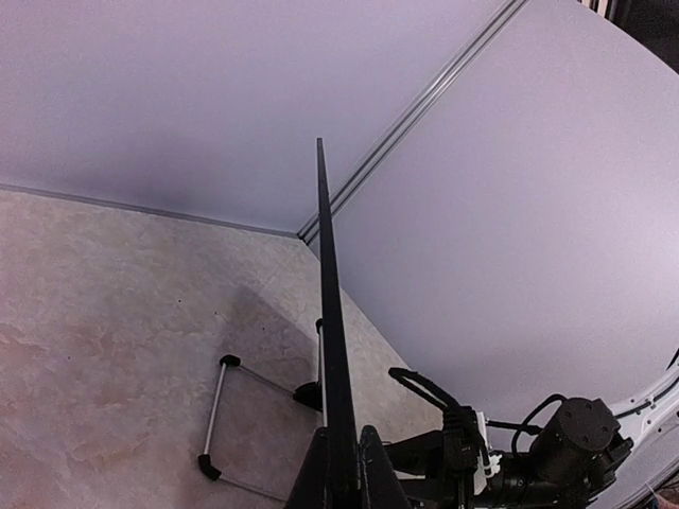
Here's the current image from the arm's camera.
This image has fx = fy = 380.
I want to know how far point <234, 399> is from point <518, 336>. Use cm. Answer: 58.8
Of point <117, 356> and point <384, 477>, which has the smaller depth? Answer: point <384, 477>
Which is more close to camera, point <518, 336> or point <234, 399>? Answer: point <234, 399>
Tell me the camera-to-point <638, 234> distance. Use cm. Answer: 59.0
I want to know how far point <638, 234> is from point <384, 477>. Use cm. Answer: 79.5
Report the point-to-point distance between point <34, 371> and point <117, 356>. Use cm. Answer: 8.6
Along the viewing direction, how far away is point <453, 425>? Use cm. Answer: 24.2
